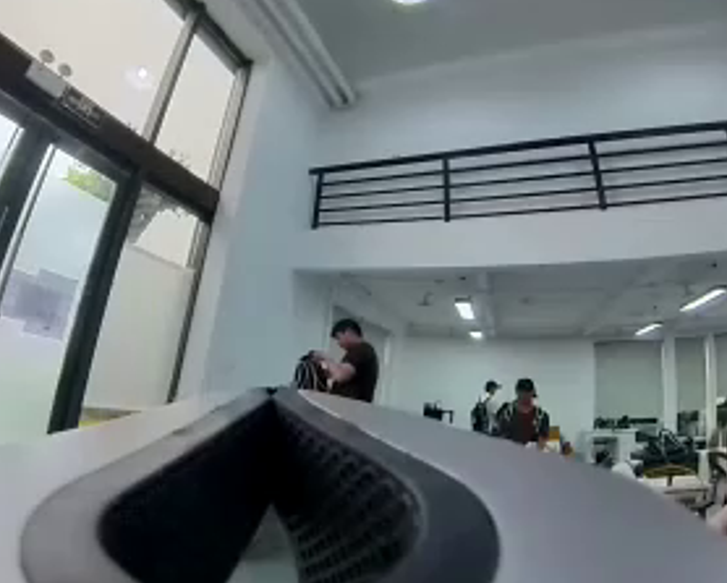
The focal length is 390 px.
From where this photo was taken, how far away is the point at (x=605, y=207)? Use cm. Around 350.7 cm.
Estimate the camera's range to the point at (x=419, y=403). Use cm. The camera is 839.0 cm from the point at (x=419, y=403).
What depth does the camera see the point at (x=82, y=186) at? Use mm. 2170 mm.
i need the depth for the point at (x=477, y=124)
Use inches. 164.9 in from the camera.
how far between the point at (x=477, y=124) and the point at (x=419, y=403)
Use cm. Estimated: 589.0 cm.
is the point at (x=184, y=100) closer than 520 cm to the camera Yes.
